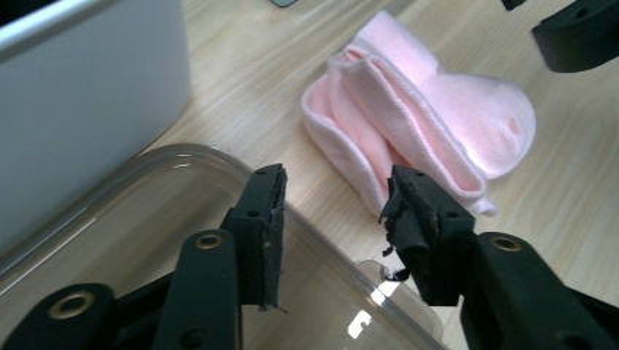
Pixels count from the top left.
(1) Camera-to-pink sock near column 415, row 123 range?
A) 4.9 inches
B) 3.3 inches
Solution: A
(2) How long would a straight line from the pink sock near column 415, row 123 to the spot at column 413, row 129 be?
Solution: 0.1 inches
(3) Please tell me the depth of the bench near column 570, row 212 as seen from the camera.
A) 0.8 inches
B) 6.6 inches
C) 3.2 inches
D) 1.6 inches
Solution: B
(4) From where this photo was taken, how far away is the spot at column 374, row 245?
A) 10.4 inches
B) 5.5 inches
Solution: B
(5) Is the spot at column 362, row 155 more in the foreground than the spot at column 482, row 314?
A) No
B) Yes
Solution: A
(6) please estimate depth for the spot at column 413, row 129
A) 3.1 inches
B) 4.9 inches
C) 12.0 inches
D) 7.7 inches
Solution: B
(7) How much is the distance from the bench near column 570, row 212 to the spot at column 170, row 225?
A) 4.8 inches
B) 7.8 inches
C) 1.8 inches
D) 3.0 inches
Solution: B
